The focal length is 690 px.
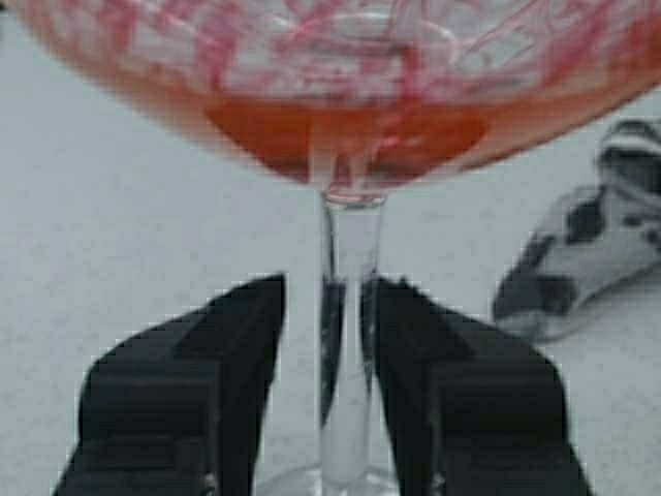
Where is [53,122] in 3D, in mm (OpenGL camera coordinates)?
(-149, 78, -364)

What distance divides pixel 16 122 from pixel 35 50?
147 millimetres

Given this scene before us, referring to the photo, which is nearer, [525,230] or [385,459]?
[385,459]

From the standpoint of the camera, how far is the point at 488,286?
0.745ft

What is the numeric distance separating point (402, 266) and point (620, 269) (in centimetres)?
7.4

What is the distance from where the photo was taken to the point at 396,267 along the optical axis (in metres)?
0.238

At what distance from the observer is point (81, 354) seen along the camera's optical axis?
0.664 ft

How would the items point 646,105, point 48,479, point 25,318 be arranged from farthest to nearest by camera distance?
point 646,105, point 25,318, point 48,479

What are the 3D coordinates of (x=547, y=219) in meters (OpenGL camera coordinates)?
(0.082, 0.019, -0.264)

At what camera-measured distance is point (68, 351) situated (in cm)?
20.4

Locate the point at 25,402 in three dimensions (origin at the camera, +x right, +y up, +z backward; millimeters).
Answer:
(-84, -36, -186)

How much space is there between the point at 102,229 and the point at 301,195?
80 millimetres

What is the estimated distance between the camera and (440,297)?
0.226 meters

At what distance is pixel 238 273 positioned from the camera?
9.34 inches

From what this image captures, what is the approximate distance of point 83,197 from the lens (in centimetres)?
28.9

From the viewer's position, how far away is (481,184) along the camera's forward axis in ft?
0.953

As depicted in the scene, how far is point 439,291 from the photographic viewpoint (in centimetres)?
22.6

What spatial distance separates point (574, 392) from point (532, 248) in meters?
0.074

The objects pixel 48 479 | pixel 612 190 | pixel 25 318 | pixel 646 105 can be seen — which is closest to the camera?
pixel 48 479

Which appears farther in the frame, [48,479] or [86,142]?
[86,142]

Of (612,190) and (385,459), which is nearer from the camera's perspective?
(385,459)

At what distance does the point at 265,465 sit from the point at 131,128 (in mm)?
240

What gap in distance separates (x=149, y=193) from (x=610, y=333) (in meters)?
0.189
